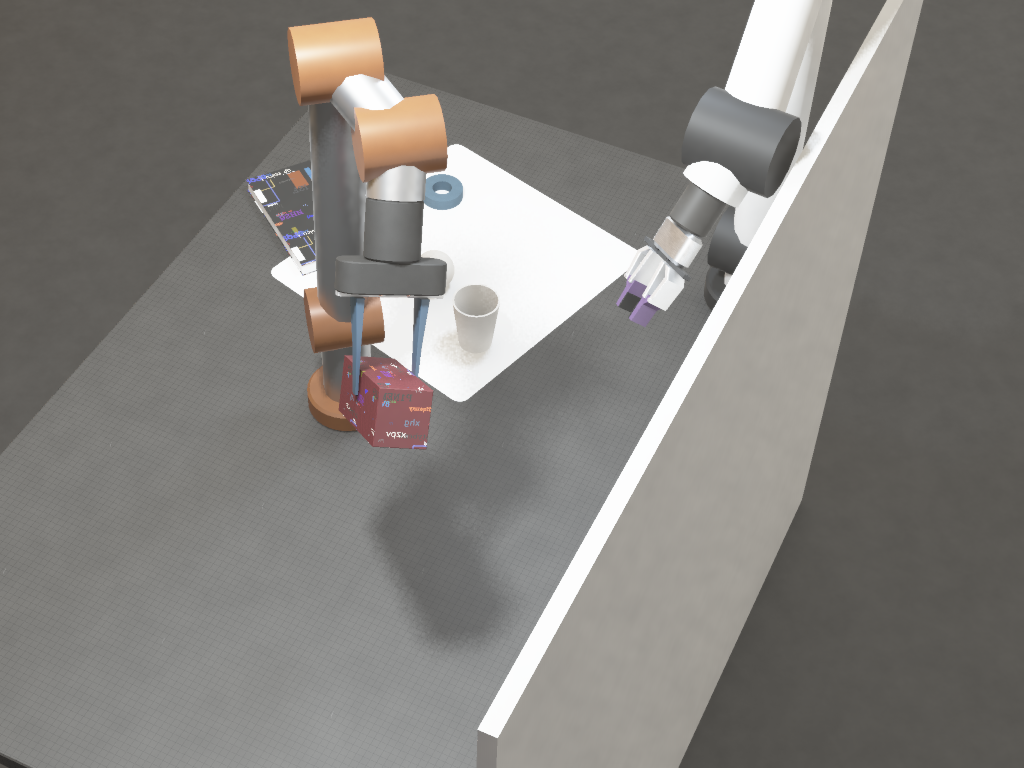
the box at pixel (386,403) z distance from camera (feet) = 6.6
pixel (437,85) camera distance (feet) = 13.9
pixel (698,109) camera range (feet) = 6.9
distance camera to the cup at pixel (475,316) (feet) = 8.4
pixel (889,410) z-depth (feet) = 11.7
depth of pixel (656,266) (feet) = 7.2
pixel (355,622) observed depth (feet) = 7.5
